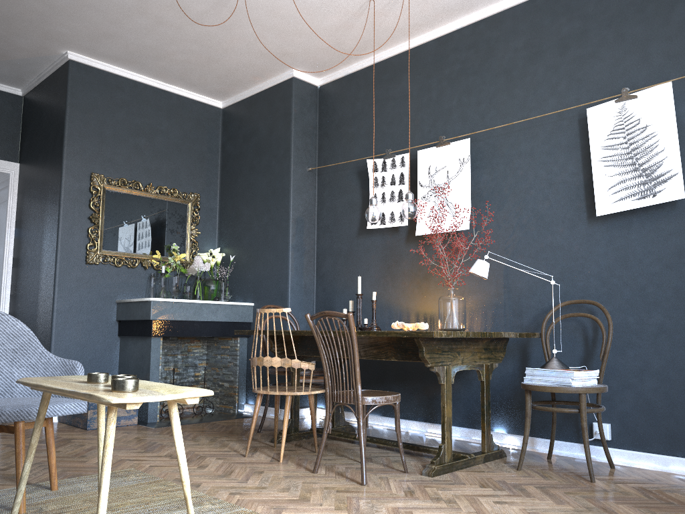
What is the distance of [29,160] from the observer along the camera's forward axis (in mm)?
5416

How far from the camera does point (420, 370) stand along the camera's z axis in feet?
14.3

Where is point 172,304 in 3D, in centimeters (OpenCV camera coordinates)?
(-137, 30, 477)

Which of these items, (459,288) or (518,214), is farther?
(459,288)

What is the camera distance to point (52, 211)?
16.1 feet

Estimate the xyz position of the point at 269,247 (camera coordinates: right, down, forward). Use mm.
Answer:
(-648, -164, 5247)

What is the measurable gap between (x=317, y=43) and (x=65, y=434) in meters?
3.45

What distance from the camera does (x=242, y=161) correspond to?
18.5ft

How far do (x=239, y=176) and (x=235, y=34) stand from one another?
144cm

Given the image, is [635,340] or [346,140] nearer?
[635,340]

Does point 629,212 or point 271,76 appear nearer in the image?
point 629,212

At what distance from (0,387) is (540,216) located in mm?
3134

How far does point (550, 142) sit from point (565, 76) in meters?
0.42

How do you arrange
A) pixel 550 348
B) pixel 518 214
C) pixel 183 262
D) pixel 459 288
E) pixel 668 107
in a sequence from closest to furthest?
pixel 668 107 → pixel 550 348 → pixel 518 214 → pixel 459 288 → pixel 183 262

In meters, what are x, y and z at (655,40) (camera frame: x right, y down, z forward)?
(1.79, -1.29, 3.39)

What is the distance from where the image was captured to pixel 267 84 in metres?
5.45

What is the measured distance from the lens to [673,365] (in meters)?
3.18

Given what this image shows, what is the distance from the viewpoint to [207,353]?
559 centimetres

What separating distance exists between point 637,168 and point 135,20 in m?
3.60

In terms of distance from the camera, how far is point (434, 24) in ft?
14.5

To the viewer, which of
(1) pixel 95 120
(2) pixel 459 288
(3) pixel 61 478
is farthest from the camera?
(1) pixel 95 120

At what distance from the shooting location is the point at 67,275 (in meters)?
4.79

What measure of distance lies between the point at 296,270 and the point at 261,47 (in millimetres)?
1848
